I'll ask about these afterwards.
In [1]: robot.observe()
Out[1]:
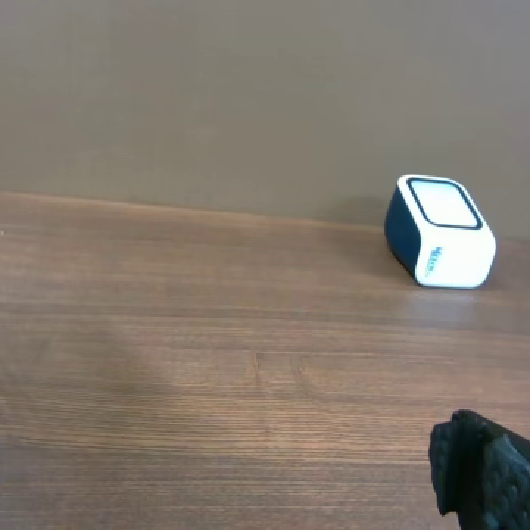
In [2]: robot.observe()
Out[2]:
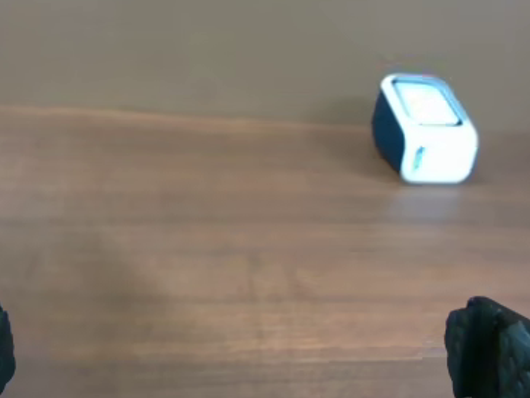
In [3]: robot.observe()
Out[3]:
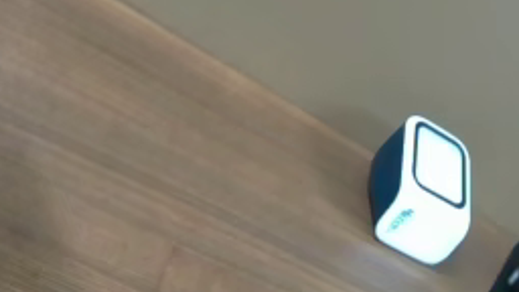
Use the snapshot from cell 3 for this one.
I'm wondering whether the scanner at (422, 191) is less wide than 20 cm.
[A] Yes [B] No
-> A
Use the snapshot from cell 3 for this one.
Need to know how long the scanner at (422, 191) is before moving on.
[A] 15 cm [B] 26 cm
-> A
